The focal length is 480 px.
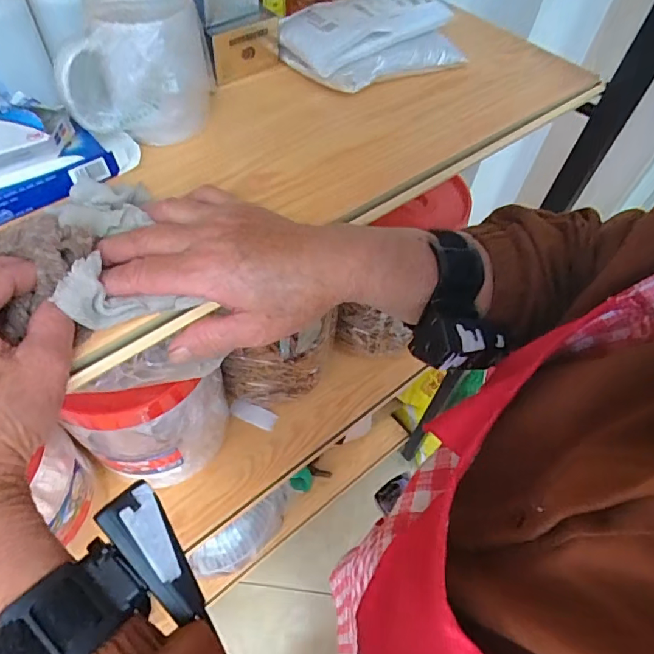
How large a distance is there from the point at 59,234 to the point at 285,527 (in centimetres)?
104.2

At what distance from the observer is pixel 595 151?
0.548 meters

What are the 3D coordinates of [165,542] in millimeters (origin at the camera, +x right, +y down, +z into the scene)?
(-82, 108, 238)

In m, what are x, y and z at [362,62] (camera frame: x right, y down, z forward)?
(0.033, -0.245, 0.440)

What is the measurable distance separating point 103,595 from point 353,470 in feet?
3.500

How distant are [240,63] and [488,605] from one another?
0.473m

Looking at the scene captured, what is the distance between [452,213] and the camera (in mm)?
695

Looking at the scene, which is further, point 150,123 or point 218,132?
point 218,132

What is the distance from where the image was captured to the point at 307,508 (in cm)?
119.2

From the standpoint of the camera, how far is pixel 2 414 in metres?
0.216

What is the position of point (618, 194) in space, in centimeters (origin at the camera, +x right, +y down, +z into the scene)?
(63.3, -28.8, 105.6)

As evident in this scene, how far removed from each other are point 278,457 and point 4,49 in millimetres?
611

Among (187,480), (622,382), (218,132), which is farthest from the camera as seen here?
(187,480)

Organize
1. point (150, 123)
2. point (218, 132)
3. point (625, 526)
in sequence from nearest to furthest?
point (625, 526), point (150, 123), point (218, 132)

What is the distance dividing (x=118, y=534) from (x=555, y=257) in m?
0.317

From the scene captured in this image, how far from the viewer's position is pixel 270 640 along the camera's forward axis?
1.127 m

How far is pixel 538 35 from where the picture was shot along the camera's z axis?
2.647 ft

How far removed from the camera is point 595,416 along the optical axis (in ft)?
0.721

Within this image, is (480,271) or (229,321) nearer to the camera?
(229,321)

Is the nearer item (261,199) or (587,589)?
(587,589)

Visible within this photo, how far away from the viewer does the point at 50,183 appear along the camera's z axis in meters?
0.345

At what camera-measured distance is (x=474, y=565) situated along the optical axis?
226mm

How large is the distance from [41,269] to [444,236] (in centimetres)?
26.3
